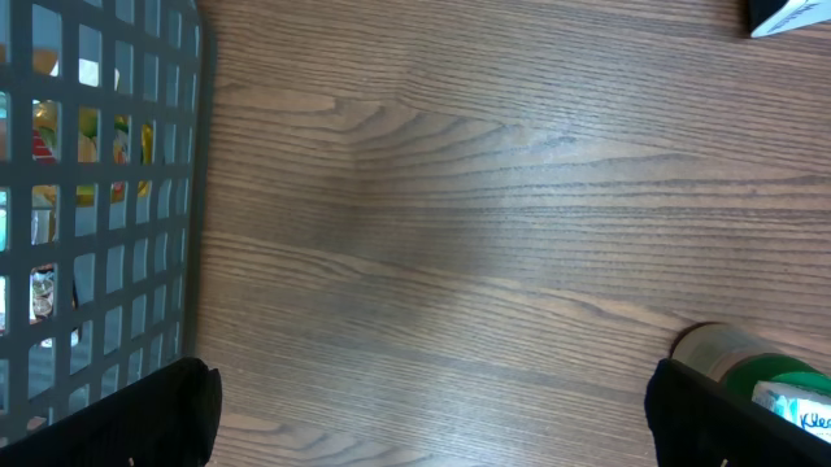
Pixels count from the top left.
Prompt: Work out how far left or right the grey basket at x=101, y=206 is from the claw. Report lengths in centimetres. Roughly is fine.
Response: left 16

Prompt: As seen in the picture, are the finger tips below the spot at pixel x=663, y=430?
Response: no

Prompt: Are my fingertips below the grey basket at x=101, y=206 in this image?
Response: yes

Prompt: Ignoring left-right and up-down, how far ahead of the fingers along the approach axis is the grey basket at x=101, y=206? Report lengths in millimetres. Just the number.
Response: 129

